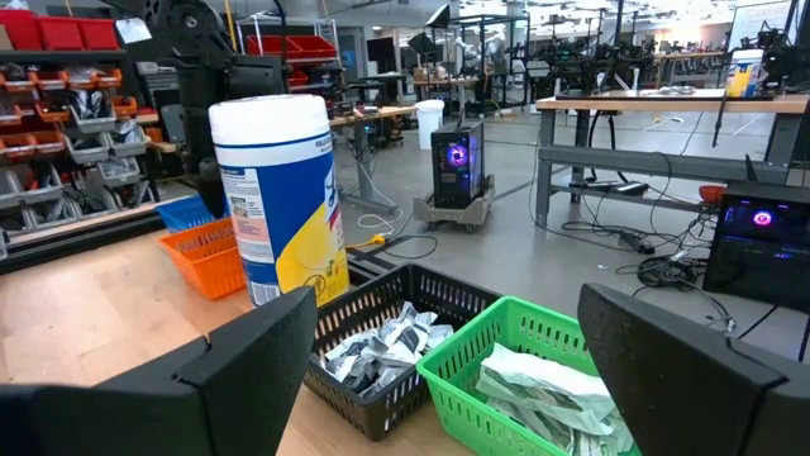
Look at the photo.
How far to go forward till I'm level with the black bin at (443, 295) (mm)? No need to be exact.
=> Approximately 236mm
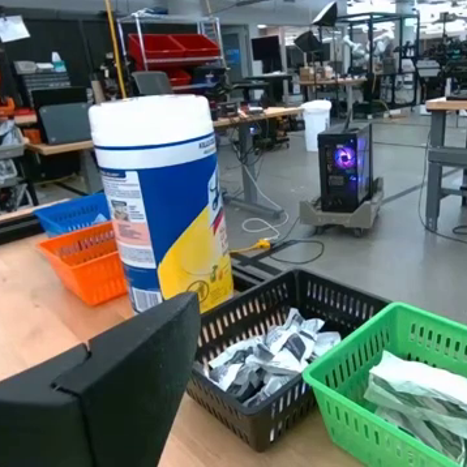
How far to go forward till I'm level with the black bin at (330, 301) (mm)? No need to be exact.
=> Approximately 236mm
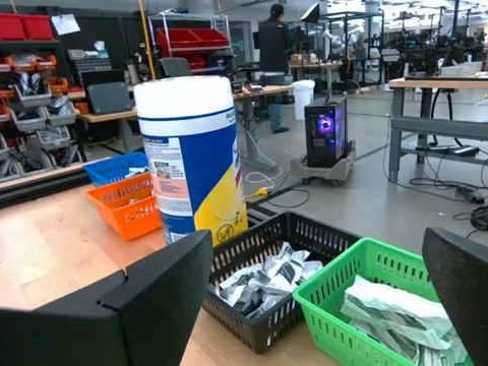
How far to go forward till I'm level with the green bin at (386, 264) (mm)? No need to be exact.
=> Approximately 172mm
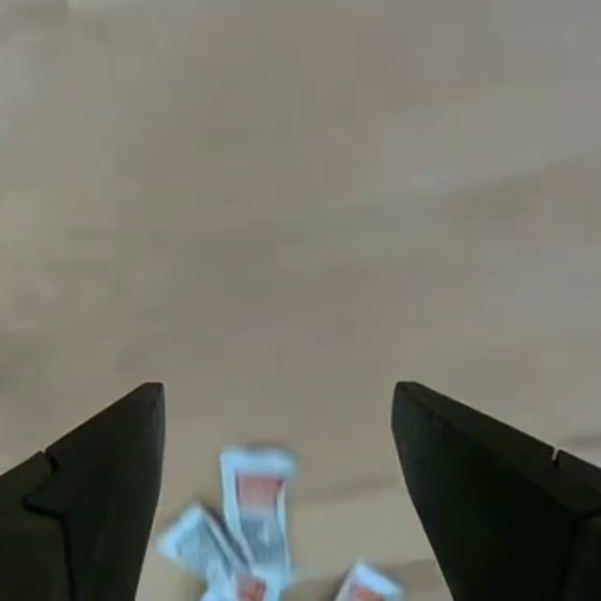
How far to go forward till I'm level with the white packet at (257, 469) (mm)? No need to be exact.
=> Approximately 81mm
